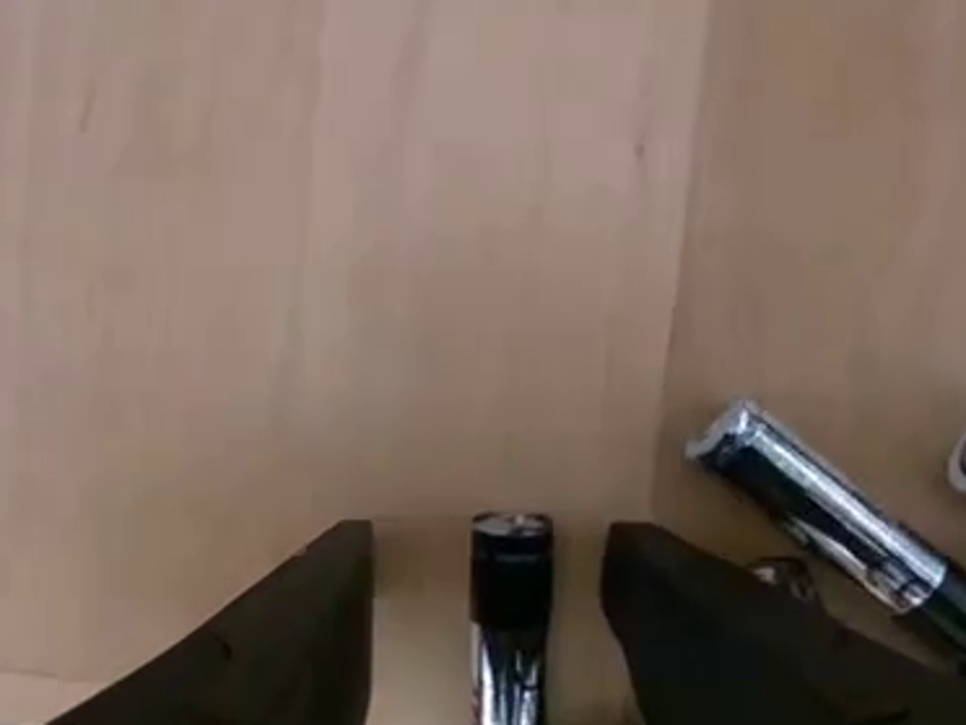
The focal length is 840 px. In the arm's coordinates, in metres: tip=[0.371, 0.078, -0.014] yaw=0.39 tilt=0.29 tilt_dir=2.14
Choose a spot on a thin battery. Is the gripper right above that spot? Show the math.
Thin battery: pixel (510, 534)
Where the gripper would land: (515, 556)
Gap right in the picture ≈ -0.001 m
Gap up in the picture ≈ 0.006 m
Picture right, in the arm's axes = (cos(yaw), sin(yaw)) = (cos(0.39), sin(0.39)) = (0.925, 0.380)
Picture up, in the arm's axes = (-sin(yaw), cos(yaw)) = (-0.380, 0.925)
Move = gap right × picture right + gap up × picture up = -0.001 × (0.925, 0.380) + 0.006 × (-0.380, 0.925) = (-0.003, 0.005) m
Goal = tip + move = (0.371, 0.078) + (-0.003, 0.005) = (0.368, 0.083) m
Distance to move = √((-0.003)² + 0.005²) = 0.006 m
Lined up (within 0.02 m)? 0.006 < 0.02, so yes
